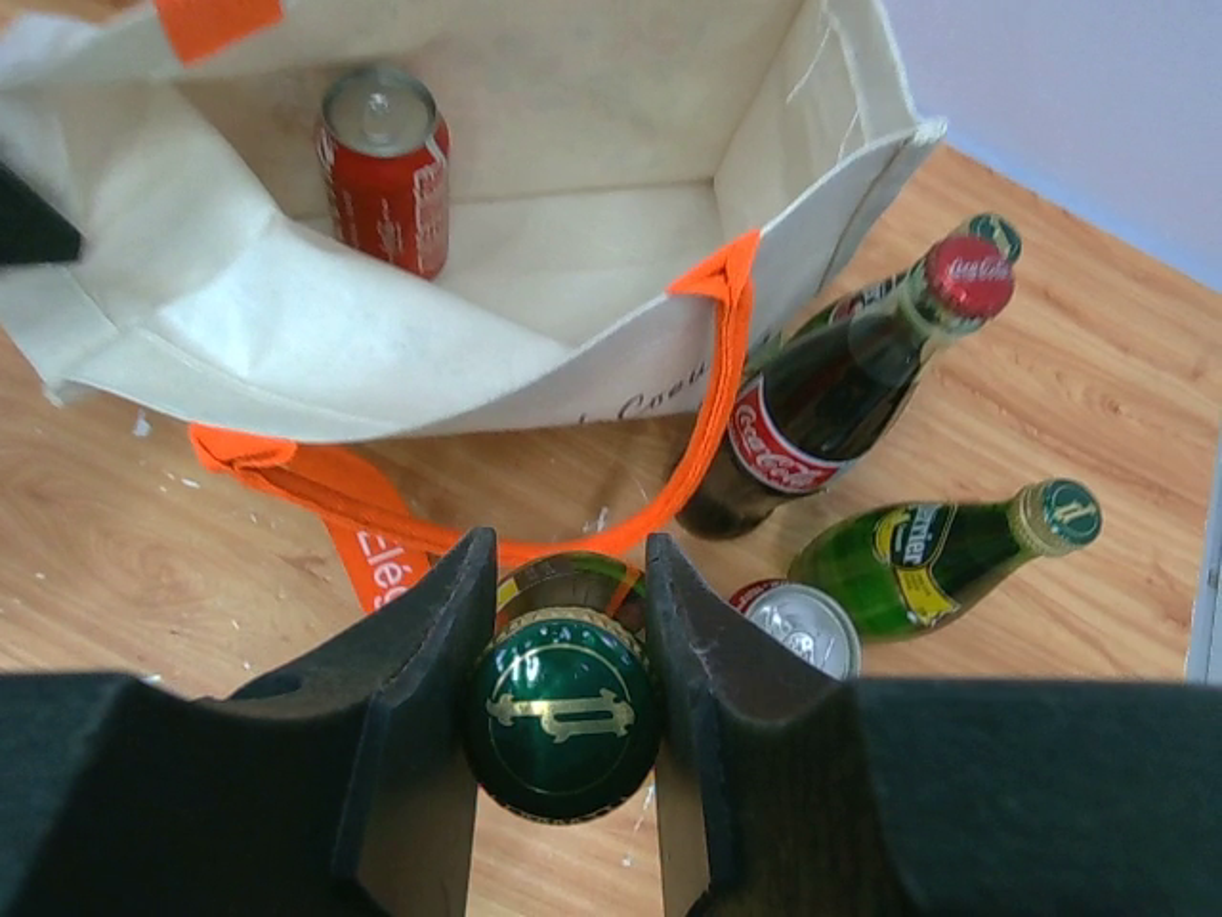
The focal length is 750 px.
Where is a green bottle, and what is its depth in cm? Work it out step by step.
Pixel: (905, 568)
Opposite edges: (930, 502), (967, 608)
Size in the image = sqrt((967 - 930)^2 + (608 - 502)^2) = 112 px
True size ≈ 4.8 cm
Depth = focal length * true size / size in the image = 750 * 4.8 / 112 = 32.1 cm
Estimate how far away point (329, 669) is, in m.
0.078
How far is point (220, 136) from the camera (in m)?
0.307
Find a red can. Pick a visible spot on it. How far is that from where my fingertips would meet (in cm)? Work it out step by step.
Where the fingertips would meet: at (573, 551), depth ≈ 14.9 cm
Red can: at (384, 134), depth ≈ 34.7 cm
Ahead = object depth - fingertip depth = 34.7 - 14.9 = 19.8 cm
Right of the fingertips ≈ -9.7 cm
Down from the fingertips ≈ -16.9 cm
Total distance = sqrt(ahead^2 + right^2 + down^2) = sqrt(19.8^2 + (-9.7)^2 + (-16.9)^2) = 27.8 cm
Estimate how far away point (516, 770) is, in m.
0.070
